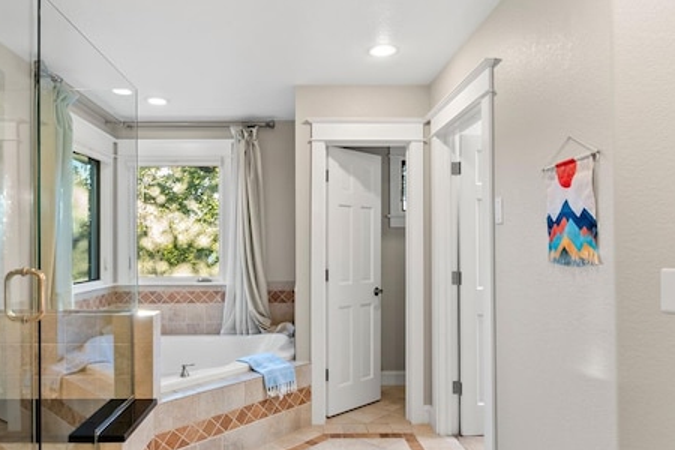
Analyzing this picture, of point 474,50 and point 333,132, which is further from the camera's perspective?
point 333,132

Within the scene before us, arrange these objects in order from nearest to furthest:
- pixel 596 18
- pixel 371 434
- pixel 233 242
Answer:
pixel 596 18
pixel 371 434
pixel 233 242

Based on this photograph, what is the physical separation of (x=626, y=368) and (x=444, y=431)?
1855 millimetres

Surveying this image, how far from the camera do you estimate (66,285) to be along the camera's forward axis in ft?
6.37

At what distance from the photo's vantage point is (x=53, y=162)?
1.93m

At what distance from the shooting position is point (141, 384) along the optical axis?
216 cm

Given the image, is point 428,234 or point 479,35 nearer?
point 479,35

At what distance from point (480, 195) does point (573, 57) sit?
5.06 ft

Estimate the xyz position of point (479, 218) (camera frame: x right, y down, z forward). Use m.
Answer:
(0.91, -0.04, 3.24)

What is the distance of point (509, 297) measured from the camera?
2188 millimetres

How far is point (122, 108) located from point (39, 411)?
1.60 m

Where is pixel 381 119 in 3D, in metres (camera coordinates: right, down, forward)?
(0.29, -0.72, 3.34)

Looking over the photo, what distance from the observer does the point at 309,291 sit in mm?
3251

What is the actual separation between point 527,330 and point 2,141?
230cm

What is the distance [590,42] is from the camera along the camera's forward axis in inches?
65.2

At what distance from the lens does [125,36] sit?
2.42 m

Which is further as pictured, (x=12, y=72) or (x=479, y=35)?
(x=479, y=35)

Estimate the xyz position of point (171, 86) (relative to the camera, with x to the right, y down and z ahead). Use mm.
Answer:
(-1163, -965, 3238)

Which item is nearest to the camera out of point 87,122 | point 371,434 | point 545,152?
point 545,152

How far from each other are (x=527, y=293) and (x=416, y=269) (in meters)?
1.30

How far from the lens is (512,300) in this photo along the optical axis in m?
2.16

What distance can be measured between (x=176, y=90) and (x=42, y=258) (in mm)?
1915

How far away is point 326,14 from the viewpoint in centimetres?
230
